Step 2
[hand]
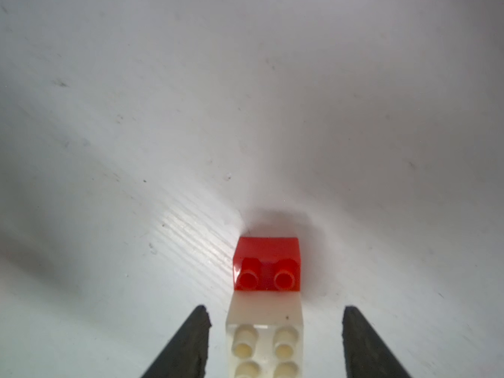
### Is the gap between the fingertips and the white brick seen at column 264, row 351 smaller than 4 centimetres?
yes

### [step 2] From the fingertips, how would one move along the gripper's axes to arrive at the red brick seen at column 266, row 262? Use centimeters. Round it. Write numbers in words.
zero centimetres left, one centimetre up, two centimetres forward

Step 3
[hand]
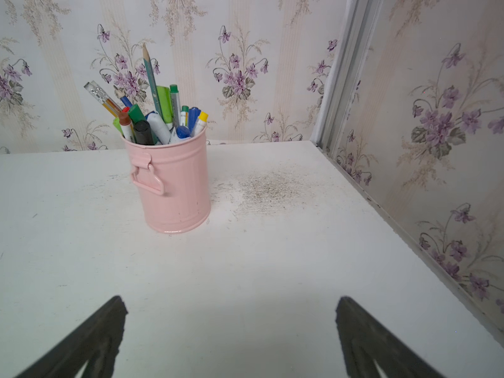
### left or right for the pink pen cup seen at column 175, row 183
left

